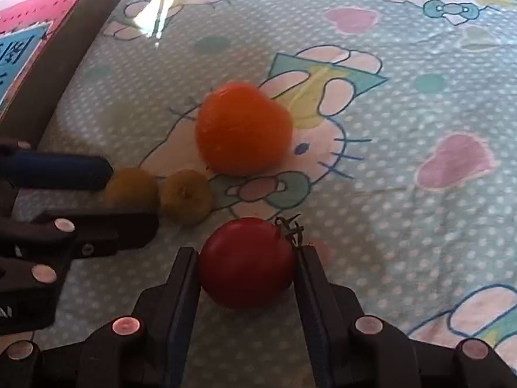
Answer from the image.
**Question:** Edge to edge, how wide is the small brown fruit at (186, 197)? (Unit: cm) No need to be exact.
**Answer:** Around 2 centimeters.

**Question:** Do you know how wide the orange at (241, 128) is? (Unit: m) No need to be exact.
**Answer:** Around 0.04 meters.

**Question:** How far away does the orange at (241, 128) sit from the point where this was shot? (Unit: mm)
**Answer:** Around 144 millimeters.

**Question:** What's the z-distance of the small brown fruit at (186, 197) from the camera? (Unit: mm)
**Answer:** Around 144 millimeters.

